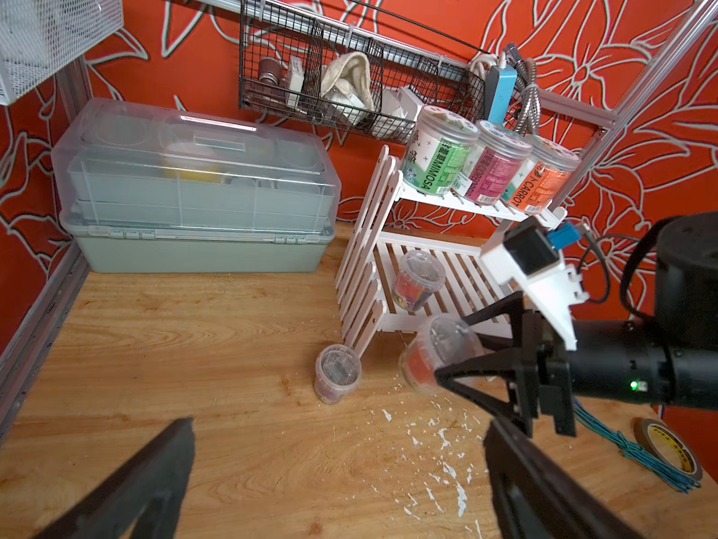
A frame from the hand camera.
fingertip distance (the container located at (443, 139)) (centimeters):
36
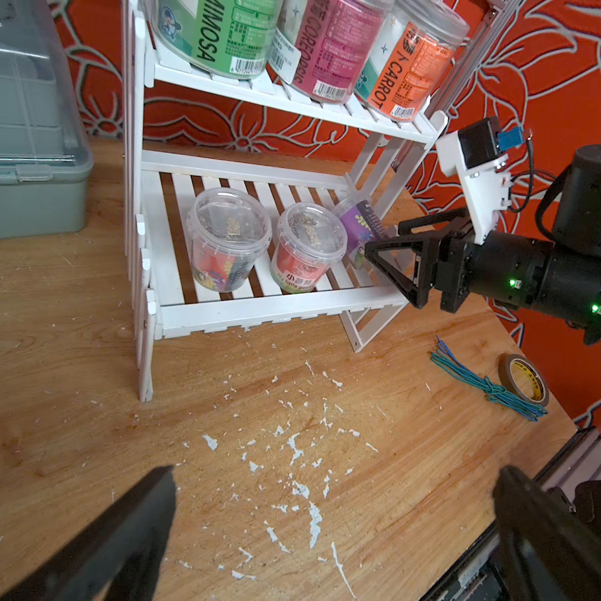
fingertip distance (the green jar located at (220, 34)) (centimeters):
25
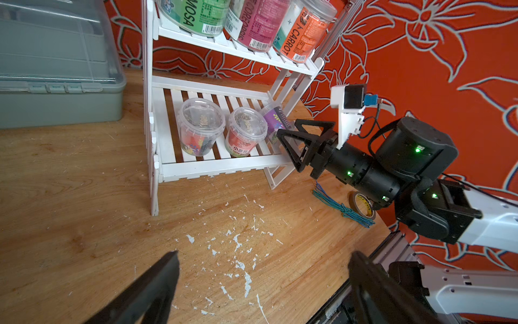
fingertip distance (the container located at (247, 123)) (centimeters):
25
